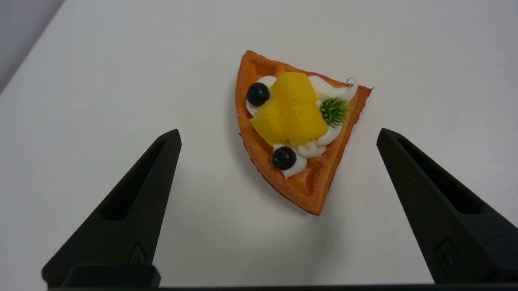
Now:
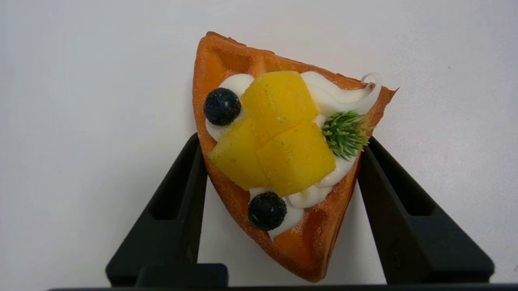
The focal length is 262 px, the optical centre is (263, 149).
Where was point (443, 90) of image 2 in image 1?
[406, 85]
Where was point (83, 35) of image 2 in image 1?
[149, 50]
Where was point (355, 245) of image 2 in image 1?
[343, 193]
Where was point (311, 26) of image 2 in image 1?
[313, 43]
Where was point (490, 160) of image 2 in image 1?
[438, 133]
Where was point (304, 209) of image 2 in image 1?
[307, 159]
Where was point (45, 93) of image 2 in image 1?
[120, 91]
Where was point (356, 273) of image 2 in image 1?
[344, 212]
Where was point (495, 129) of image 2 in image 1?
[441, 111]
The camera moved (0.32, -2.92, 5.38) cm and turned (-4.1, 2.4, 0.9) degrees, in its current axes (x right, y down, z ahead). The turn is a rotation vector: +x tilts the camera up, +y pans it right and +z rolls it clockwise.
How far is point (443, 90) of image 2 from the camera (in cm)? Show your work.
Match in image 1: (406, 85)
Lens distortion: small
Corrected for the turn = (406, 85) rotated by (4.1, -2.4, -0.9) degrees = (394, 64)
Shift in x = 394 - 443 = -49 px
Pixels from centre = 394 - 263 = 131 px
Depth = (focal length * move right - pixels from centre * move ahead) / shift = (262 * 0.32 - 131 * 5.38) / (-49) = (83.84 - 704.78) / (-49) = -620.94 / (-49) = 12.7 cm
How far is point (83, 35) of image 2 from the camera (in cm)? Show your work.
Match in image 1: (149, 50)
Lens distortion: small
Corrected for the turn = (149, 50) rotated by (4.1, -2.4, -0.9) degrees = (130, 28)
Shift in x = 130 - 83 = 47 px
Pixels from centre = 130 - 263 = -133 px
Depth = (focal length * move right - pixels from centre * move ahead) / shift = (262 * 0.32 - (-133) * 5.38) / 47 = (83.84 - (-715.54)) / 47 = 799.38 / 47 = 17.0 cm
